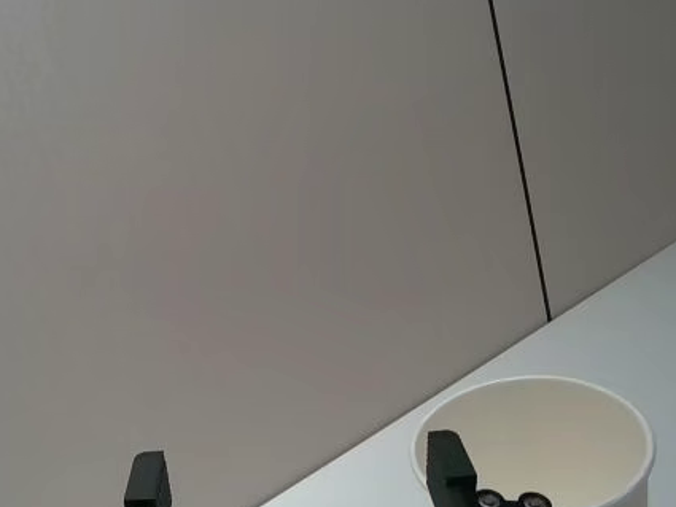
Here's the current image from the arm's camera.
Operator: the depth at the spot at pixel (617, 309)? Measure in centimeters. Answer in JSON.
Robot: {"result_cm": 55.0}
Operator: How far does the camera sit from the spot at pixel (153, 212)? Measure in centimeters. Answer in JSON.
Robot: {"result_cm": 35.7}
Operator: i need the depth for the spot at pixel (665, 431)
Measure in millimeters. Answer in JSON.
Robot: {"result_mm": 403}
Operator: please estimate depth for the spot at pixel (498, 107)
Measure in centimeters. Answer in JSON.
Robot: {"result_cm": 49.5}
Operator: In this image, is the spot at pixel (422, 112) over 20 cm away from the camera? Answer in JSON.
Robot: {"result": true}
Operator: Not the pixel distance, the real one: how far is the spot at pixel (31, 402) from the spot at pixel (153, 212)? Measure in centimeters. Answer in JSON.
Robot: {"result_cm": 12.7}
